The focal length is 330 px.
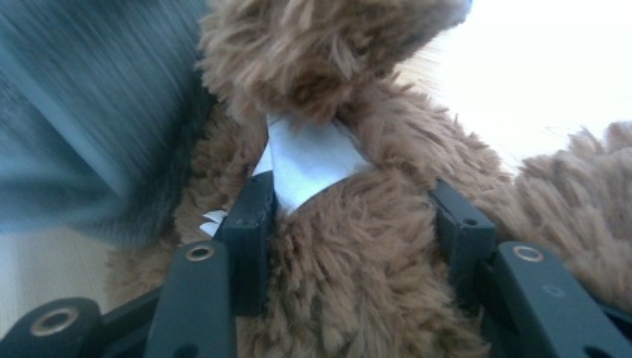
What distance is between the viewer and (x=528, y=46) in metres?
0.38

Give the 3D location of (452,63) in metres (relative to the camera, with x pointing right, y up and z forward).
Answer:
(0.155, 0.131, 0.365)

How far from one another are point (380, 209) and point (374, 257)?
13 mm

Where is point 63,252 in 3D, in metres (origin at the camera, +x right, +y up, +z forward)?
(-0.163, -0.048, 0.208)

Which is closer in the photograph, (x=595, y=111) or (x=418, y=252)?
(x=418, y=252)

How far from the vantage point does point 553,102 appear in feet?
0.95

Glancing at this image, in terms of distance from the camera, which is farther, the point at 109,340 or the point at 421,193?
the point at 421,193

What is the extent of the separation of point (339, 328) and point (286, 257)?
0.02m

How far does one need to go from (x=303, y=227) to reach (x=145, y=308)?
3.8cm

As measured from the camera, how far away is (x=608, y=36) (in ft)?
1.24

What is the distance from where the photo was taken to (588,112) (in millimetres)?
272

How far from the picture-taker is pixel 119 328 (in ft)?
0.19

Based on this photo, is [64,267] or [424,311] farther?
[64,267]

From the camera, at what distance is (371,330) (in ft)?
0.23

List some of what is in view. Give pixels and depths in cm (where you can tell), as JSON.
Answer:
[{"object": "blurred grey cloth", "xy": [90, 112]}, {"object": "white tag", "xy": [309, 160], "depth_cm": 9.3}]

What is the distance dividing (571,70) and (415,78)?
0.510 ft

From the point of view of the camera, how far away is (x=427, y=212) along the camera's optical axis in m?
0.08

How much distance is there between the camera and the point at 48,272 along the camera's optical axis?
19.7 centimetres
